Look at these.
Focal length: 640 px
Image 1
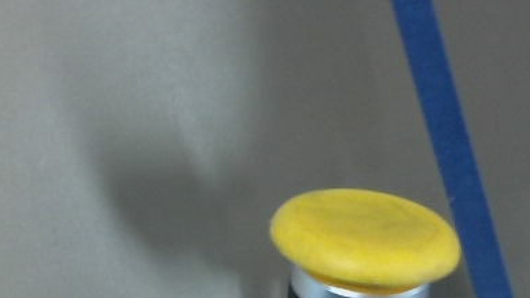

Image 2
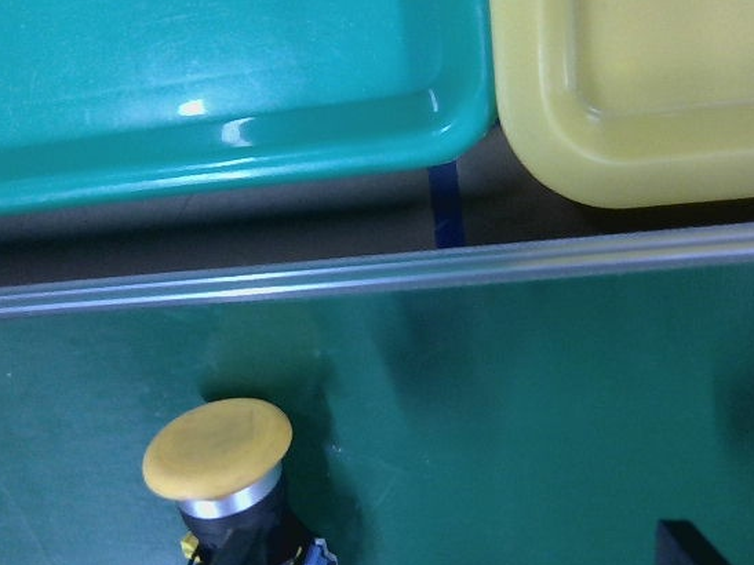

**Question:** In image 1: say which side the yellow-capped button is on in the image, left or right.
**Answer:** right

